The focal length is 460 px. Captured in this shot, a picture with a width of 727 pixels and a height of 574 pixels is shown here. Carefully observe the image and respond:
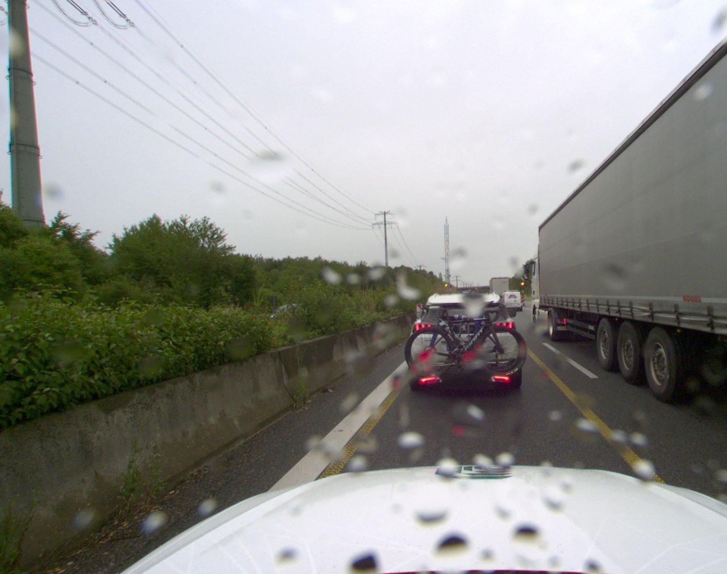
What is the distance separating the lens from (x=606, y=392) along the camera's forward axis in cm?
619

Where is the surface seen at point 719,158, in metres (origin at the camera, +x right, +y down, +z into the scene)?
(3.52, -1.28, 3.89)

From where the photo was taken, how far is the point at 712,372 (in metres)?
4.97

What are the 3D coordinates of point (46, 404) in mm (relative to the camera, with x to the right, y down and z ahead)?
(-1881, 728, 3359)

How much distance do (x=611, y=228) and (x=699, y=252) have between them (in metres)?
3.27

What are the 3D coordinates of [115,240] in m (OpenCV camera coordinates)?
(-20.70, -3.98, 46.18)

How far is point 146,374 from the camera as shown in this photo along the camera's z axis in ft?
13.8

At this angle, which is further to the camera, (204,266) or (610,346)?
(204,266)

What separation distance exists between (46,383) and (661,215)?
6.29 m

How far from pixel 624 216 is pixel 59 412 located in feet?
23.5

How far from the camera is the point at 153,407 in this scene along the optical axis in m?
4.31

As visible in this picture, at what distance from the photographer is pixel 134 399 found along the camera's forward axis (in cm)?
412

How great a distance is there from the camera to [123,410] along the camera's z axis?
4.05m

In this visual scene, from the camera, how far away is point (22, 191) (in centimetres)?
8698

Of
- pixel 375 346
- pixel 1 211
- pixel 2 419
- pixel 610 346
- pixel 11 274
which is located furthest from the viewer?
pixel 1 211

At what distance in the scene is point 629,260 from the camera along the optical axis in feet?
21.4

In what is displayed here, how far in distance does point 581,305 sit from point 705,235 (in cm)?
581

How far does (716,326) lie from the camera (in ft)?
13.2

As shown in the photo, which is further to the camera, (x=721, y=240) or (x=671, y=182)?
(x=671, y=182)

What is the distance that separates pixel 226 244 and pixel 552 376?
3984cm

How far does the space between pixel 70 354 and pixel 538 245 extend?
50.3 ft

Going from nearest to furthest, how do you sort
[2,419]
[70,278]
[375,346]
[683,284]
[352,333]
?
1. [2,419]
2. [683,284]
3. [352,333]
4. [375,346]
5. [70,278]
